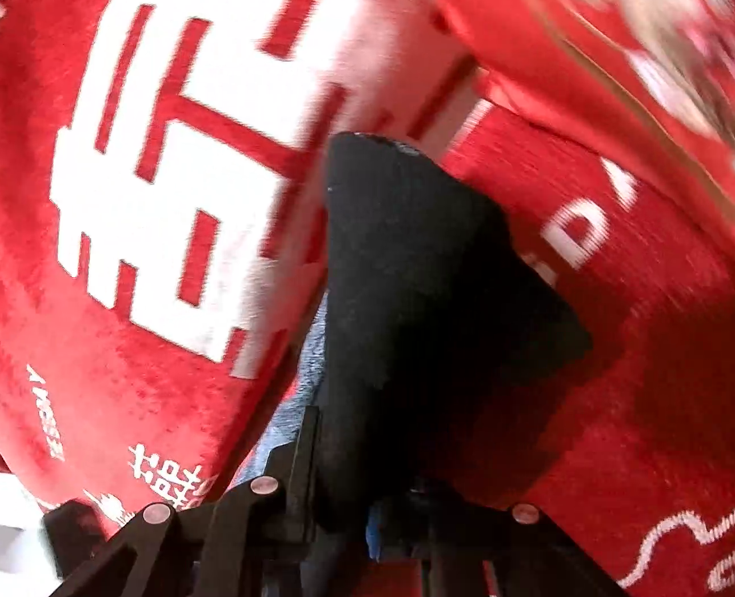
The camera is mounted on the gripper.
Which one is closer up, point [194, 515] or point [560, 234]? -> The nearer one is point [194, 515].
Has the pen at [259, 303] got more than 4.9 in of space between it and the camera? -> There isn't a pen in this view.
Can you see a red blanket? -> yep
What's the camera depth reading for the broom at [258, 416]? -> The camera can't see the broom from here.
